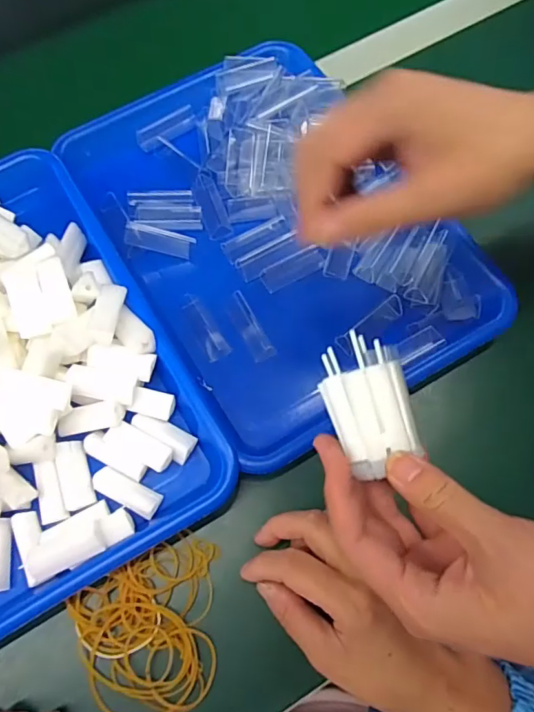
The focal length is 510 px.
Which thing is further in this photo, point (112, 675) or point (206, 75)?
point (206, 75)

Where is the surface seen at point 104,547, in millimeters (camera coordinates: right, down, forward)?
(-101, 120, 307)

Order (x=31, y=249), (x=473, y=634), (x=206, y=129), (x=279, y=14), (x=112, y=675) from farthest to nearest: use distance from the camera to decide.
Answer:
(x=279, y=14) → (x=206, y=129) → (x=31, y=249) → (x=112, y=675) → (x=473, y=634)

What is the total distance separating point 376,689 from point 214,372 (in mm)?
223

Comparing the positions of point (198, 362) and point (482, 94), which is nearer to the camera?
point (482, 94)

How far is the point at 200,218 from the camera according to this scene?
1.404ft

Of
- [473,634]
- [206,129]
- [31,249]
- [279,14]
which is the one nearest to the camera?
[473,634]

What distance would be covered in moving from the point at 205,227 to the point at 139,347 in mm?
129

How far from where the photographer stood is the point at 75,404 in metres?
0.347

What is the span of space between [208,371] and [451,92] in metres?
0.227

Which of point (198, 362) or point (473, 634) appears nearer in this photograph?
point (473, 634)

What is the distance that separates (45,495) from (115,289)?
14.9 cm

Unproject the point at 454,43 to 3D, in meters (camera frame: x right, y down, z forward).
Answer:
(0.182, -0.303, 0.527)

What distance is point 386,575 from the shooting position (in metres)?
0.230

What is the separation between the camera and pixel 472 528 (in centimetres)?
22.0

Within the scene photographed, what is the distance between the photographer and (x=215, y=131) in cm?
45.5

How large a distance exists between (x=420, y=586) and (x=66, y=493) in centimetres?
22.6

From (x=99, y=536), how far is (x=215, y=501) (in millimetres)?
75

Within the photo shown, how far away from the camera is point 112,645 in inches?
12.25

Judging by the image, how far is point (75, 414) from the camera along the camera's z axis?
0.342m

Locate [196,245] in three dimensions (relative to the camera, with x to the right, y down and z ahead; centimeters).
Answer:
(-5.9, -9.0, 42.0)

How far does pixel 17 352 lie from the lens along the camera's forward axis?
34.8 centimetres

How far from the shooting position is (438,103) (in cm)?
25.8
